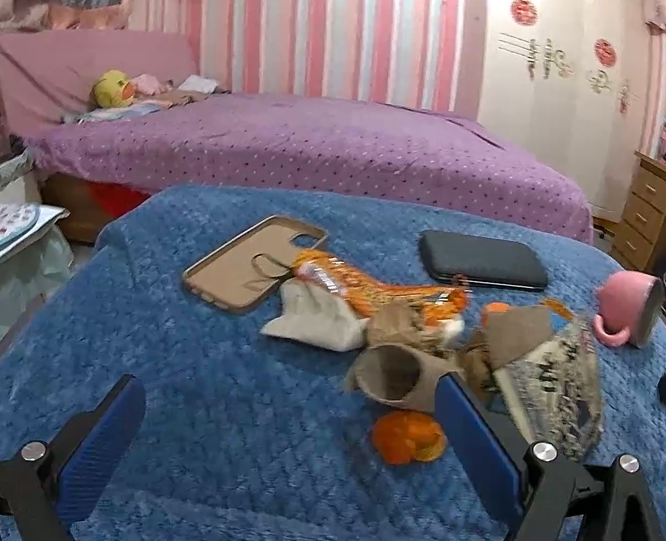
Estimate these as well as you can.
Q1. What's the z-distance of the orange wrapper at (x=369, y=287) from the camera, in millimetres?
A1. 305 millimetres

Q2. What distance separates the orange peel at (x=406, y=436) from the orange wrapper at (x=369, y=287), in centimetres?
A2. 15.1 centimetres

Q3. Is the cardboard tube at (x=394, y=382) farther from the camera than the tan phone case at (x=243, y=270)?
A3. No

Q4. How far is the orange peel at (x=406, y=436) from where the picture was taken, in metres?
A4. 0.173 metres

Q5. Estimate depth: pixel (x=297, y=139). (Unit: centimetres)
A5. 98.4 centimetres

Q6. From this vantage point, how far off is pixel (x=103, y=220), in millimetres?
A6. 1083 millimetres

